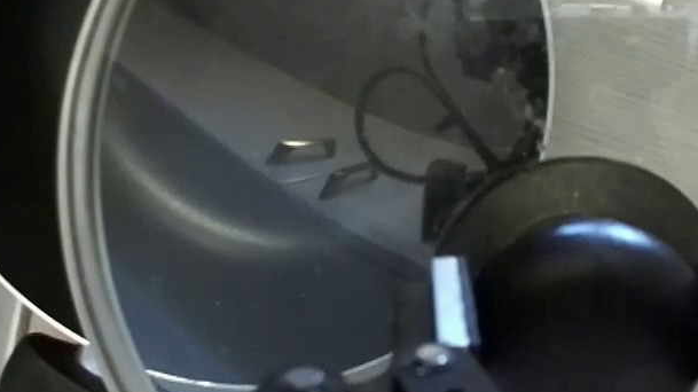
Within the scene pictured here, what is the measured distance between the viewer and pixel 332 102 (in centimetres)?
22.1

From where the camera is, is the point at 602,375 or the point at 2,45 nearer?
the point at 602,375

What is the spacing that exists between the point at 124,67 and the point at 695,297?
14.5 cm

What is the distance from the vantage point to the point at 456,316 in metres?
0.14

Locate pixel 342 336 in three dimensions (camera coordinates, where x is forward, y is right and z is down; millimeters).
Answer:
(232, -2, 39)

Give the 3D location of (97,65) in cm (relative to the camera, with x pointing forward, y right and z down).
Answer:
(20.5, -5.8, -3.0)

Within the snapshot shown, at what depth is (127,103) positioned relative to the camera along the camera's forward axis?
0.715 ft

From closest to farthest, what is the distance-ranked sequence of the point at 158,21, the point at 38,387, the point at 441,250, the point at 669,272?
the point at 669,272
the point at 441,250
the point at 158,21
the point at 38,387

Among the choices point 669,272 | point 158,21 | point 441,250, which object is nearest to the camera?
point 669,272

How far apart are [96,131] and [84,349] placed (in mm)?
188

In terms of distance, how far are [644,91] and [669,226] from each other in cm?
24.6

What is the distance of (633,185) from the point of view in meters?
0.17

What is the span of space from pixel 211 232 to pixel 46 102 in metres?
0.22

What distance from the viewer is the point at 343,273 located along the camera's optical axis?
0.756 feet

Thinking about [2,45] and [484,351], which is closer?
[484,351]

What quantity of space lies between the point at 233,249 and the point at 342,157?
0.04m

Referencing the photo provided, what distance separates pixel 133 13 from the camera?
210 millimetres

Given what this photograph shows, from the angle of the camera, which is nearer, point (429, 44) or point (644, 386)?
point (644, 386)

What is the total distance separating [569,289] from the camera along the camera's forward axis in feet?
0.49

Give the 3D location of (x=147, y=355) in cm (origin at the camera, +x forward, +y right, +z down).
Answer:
(22.9, -5.3, 4.3)

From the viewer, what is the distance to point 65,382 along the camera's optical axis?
365mm

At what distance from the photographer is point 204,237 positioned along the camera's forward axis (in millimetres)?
230

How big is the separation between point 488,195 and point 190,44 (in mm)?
89
